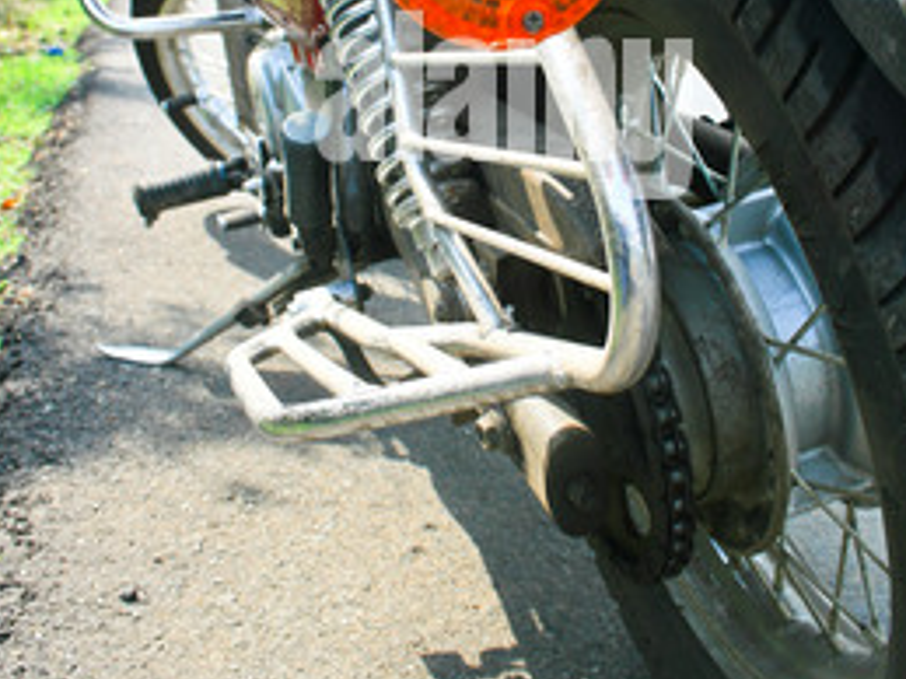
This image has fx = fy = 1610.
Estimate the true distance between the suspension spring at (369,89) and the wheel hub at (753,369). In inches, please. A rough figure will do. 10
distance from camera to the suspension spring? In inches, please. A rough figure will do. 36
